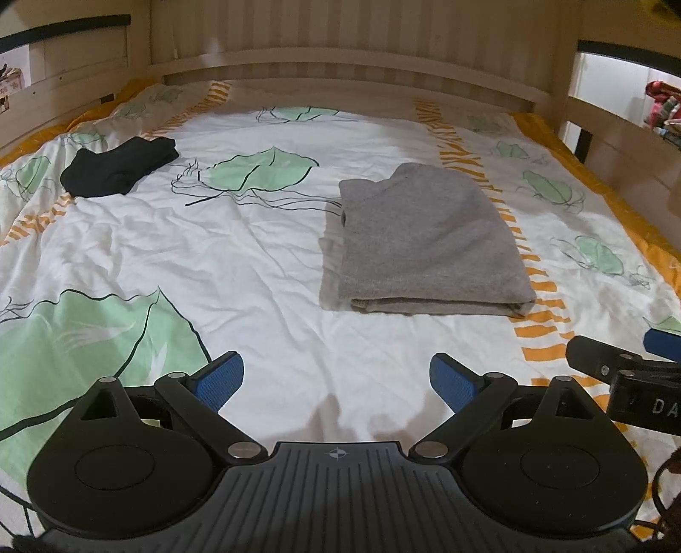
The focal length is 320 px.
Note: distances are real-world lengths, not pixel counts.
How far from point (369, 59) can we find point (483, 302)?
3.816 feet

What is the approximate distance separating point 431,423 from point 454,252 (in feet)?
0.586

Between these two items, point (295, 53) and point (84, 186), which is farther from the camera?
point (295, 53)

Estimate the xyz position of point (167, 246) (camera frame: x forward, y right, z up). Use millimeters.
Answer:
(377, -223, 54)

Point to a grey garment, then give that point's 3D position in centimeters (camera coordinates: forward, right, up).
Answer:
(426, 243), at (32.4, 9.7, 4.7)

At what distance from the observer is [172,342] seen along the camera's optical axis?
259 mm

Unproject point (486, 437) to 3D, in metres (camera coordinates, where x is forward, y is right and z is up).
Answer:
(0.061, 0.035, -0.035)

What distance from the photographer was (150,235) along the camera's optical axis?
1.300 feet

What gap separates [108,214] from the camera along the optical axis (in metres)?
0.435

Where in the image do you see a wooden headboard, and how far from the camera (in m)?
(341, 64), 1.061 m

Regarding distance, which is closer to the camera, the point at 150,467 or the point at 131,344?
the point at 150,467

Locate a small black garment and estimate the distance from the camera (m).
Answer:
(117, 167), 0.507 m

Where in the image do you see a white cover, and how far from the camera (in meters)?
[256,272], 0.350 meters

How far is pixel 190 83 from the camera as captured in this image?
3.505 ft

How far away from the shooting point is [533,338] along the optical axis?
282 mm

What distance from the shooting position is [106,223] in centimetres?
41.5

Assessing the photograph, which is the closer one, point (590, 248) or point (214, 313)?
point (214, 313)

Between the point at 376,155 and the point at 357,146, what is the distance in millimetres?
60

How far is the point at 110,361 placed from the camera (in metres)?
0.234

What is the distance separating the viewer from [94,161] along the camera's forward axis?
1.680 feet

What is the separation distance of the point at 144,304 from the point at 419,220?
31.7 centimetres
